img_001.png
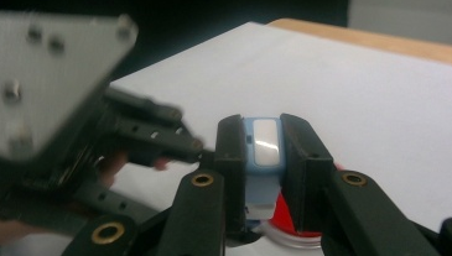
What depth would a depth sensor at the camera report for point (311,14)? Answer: 45.5 in
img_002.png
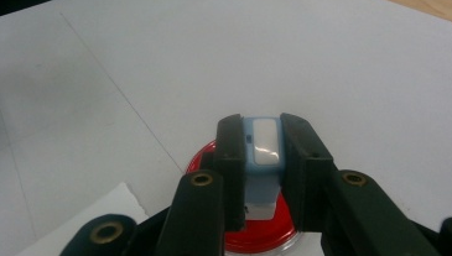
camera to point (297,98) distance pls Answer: 8.5 in
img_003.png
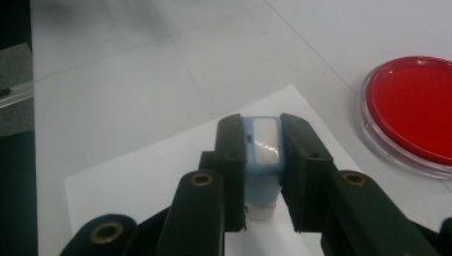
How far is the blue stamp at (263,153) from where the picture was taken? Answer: 3.5 in
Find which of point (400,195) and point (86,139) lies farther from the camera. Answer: Point (86,139)
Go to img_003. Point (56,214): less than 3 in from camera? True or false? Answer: False
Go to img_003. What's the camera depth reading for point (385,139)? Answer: 5.6 in
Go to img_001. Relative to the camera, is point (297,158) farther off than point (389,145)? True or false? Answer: False
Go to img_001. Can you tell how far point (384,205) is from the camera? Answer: 2.3 in
